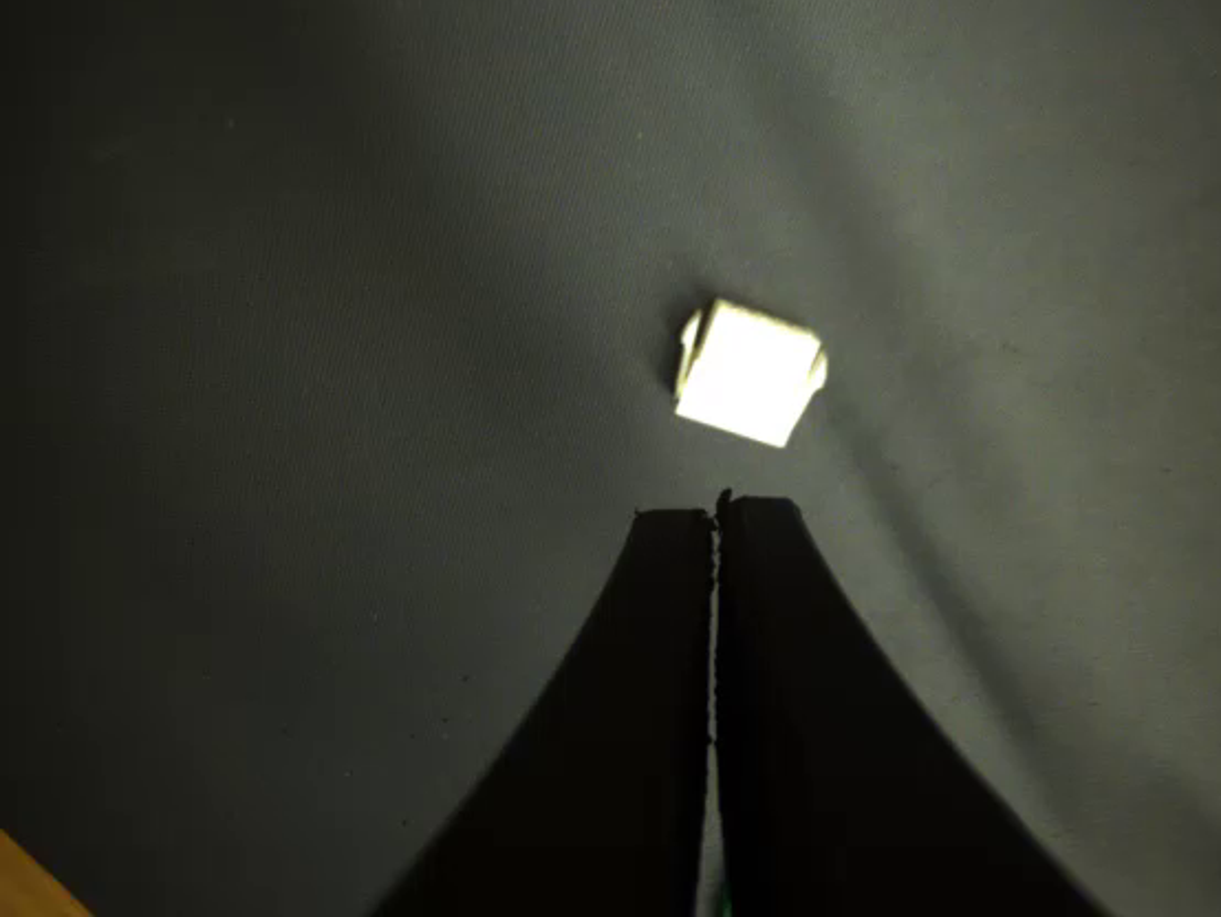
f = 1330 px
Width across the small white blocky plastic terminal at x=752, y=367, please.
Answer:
2.5 cm.
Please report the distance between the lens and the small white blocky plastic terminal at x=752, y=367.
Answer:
24.1 cm.
